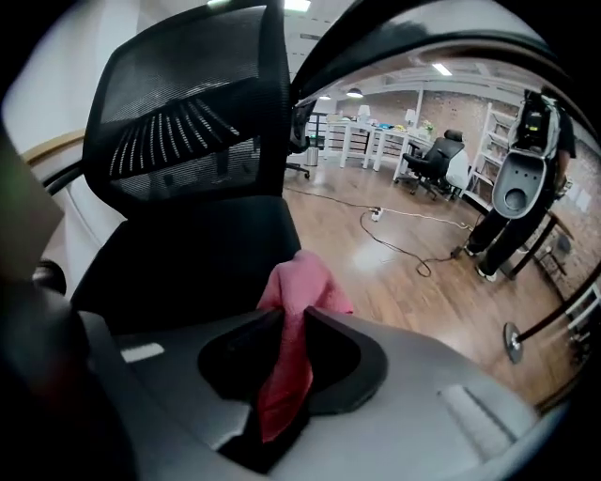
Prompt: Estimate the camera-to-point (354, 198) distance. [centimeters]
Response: 134

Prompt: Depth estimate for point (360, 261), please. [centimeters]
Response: 76

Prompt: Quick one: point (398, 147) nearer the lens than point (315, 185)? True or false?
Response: False.

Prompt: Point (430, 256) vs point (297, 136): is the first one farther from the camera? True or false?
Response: False.

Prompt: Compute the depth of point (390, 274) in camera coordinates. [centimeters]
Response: 68

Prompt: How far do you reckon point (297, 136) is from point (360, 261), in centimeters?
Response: 139

